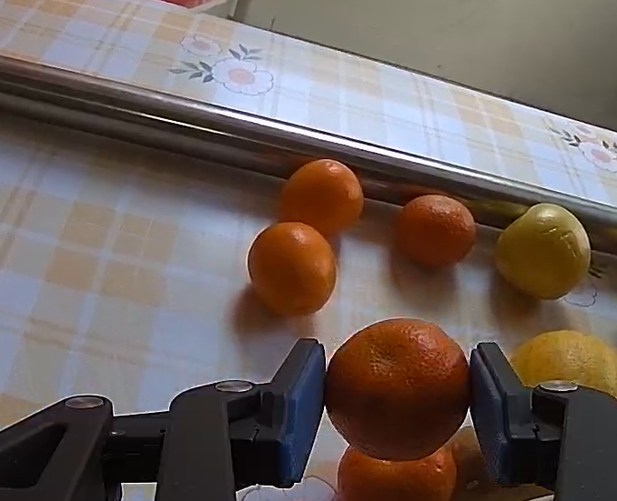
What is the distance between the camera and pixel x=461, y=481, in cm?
22.6 cm
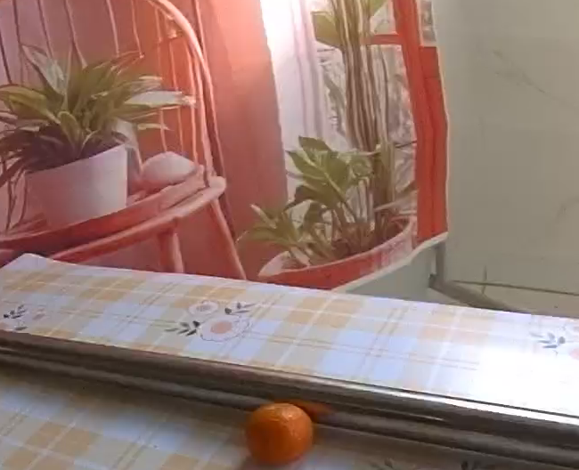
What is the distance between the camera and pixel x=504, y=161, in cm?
134.1 cm
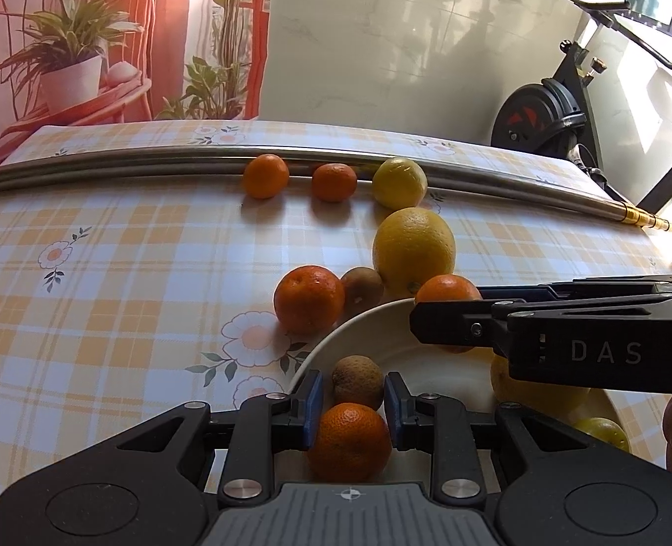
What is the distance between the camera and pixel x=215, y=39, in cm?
79.6 cm
